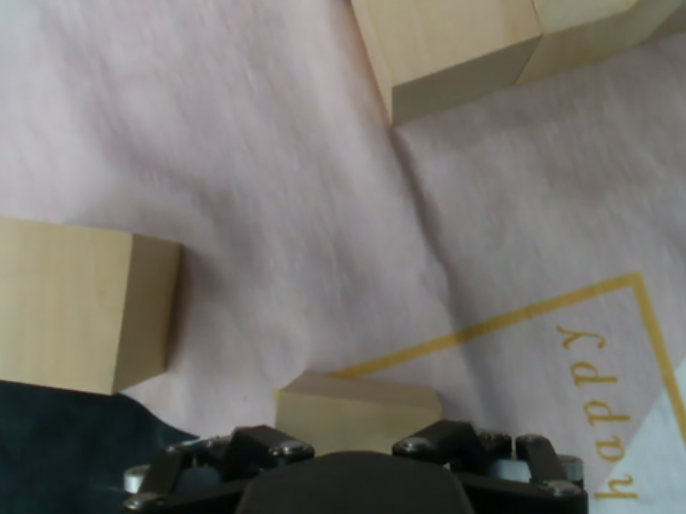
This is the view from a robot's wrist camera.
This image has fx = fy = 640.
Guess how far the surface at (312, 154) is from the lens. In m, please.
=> 0.297
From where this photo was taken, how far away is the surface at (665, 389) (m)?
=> 0.281
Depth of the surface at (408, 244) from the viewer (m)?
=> 0.291
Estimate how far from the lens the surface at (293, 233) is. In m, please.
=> 0.296
